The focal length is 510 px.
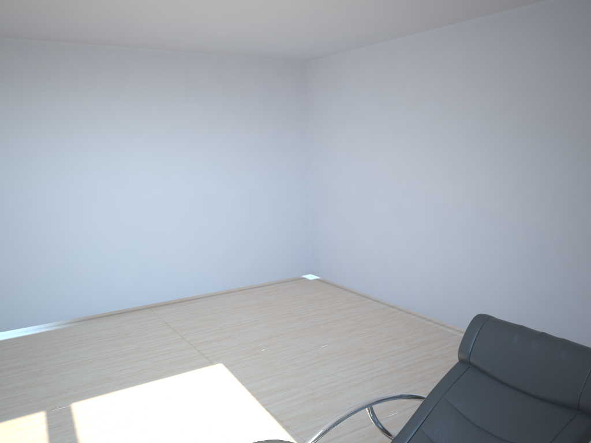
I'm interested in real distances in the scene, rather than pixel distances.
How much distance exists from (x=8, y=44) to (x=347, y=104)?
143 inches

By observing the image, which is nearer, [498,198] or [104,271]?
[498,198]

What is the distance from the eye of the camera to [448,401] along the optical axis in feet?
8.20

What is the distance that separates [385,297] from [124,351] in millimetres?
2907

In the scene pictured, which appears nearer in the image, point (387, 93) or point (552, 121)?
point (552, 121)

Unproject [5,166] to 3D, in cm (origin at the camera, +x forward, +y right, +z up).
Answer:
(505, -286, 54)

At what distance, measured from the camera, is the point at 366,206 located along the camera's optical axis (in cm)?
606

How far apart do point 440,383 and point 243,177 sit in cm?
435

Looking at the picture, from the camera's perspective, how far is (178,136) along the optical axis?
5.96 meters

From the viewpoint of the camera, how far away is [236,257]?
21.5 feet

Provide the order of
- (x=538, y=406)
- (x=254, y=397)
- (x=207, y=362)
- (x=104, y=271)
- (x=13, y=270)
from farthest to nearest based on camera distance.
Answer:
(x=104, y=271), (x=13, y=270), (x=207, y=362), (x=254, y=397), (x=538, y=406)

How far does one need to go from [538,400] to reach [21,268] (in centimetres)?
488

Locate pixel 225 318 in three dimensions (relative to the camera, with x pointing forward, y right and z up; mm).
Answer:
(5597, -760, -1057)

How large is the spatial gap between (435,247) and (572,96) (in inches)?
75.5

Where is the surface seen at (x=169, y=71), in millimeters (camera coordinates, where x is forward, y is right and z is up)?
(5816, -1426, 1708)

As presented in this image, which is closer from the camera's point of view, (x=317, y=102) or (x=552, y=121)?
(x=552, y=121)

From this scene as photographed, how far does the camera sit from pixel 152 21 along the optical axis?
4381mm

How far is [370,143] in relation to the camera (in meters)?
5.89

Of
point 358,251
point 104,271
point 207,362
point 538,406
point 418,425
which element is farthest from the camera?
point 358,251

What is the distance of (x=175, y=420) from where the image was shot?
3.53 meters

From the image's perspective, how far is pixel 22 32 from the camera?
15.4ft

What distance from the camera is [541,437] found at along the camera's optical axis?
214cm

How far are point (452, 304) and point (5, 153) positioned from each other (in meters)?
4.67
